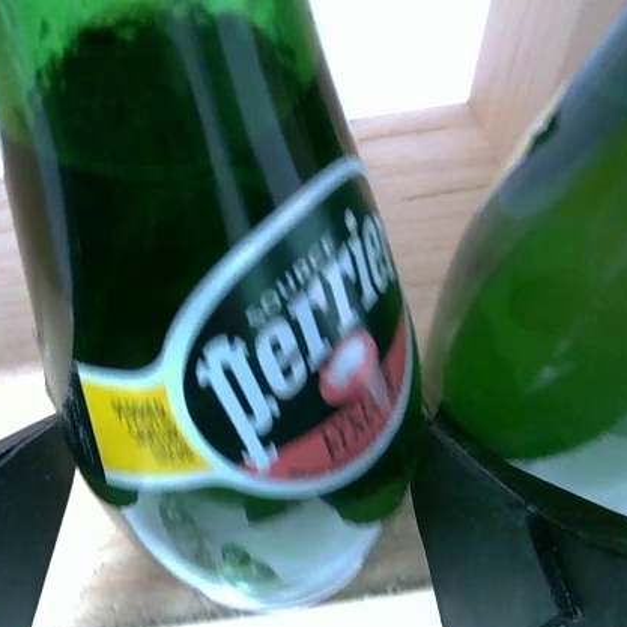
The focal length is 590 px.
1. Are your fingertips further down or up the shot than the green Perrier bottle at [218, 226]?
down
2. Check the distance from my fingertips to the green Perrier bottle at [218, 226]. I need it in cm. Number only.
7.5
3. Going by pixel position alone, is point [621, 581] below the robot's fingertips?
yes
